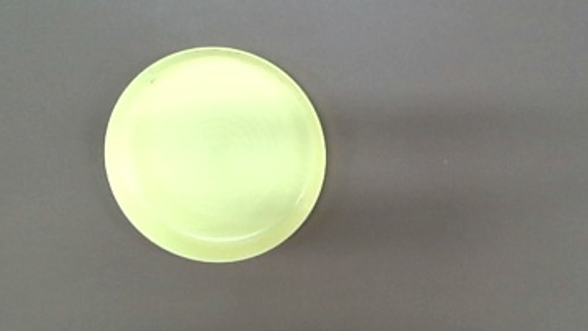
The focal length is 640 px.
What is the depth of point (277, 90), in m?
0.536
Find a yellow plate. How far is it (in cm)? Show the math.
Location: (217, 153)
Edges: (105, 154), (325, 154)
Size in the image = 325 - 105 = 220 px
Real size ≈ 18.6 cm
Distance from the camera = focal length · real size / size in the image = 640 · 18.6 / 220 = 54.1 cm
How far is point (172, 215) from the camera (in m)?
0.554
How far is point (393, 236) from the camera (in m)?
0.564
